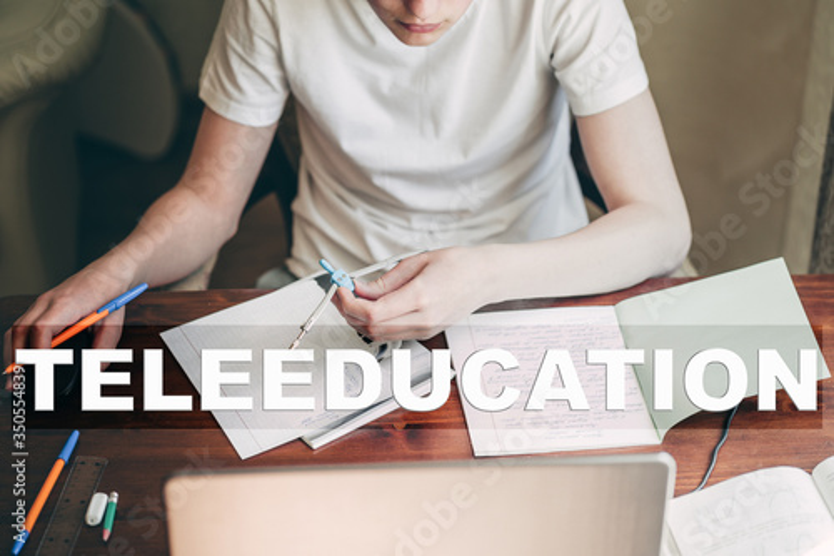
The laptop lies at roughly 92.2 cm from the camera.
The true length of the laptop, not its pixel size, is 35.0 cm.
